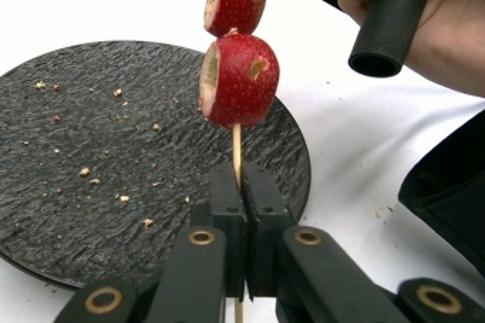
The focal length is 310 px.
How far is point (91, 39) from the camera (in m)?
0.286
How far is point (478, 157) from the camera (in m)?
0.176
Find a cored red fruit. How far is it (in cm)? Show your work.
Pixel: (241, 69)
Endpoints: (239, 34), (239, 123)
Span in pixels = 123 - 34 = 89 px
Actual span ≈ 2.6 cm
Depth = focal length · actual span / span in pixels = 310 · 2.6 / 89 = 9.1 cm
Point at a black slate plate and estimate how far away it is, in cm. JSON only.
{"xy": [54, 222], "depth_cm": 15.0}
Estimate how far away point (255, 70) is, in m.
0.091
